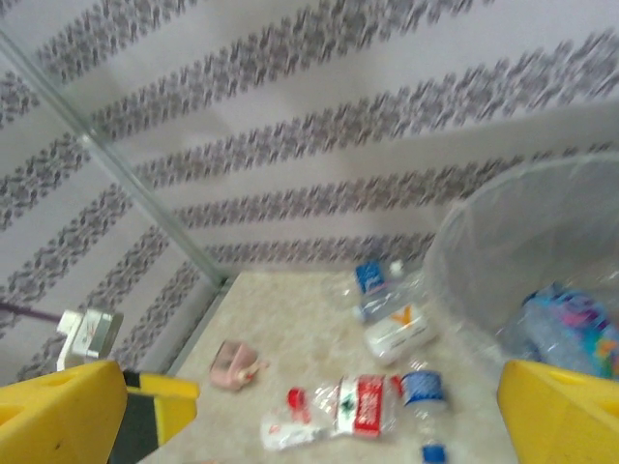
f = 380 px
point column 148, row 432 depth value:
27.2 centimetres
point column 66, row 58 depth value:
69.5 centimetres
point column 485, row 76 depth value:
45.3 centimetres
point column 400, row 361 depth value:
60.6 centimetres
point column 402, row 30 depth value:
45.2 centimetres
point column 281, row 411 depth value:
61.4 centimetres
